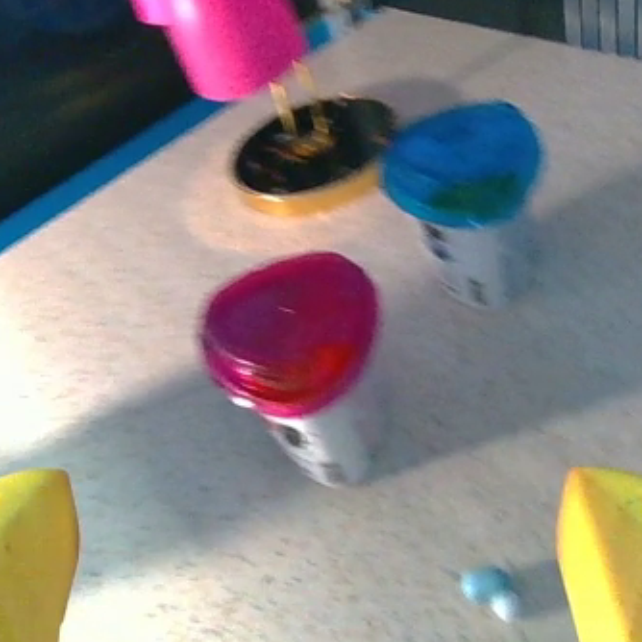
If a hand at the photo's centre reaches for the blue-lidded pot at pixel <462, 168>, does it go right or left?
Right.
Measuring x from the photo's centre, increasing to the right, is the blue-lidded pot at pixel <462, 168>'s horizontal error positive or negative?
Positive.
